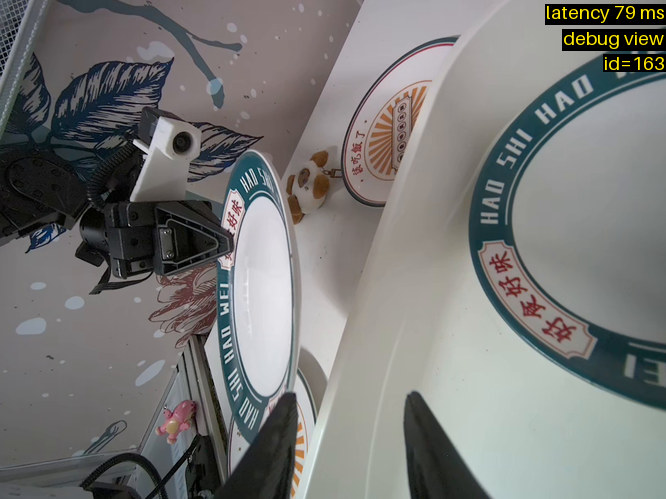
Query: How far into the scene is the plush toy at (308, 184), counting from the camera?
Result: The depth is 14 inches.
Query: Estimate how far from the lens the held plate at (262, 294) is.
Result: Somewhere near 9 inches.
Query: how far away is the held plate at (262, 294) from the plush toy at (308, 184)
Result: ~7 inches
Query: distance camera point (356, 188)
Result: Roughly 13 inches.
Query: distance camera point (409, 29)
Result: About 14 inches.
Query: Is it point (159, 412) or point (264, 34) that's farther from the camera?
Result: My answer is point (159, 412).
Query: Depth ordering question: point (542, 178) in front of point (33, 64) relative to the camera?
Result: yes
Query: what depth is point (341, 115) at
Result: That's 17 inches.
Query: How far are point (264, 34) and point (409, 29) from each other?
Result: approx 10 inches
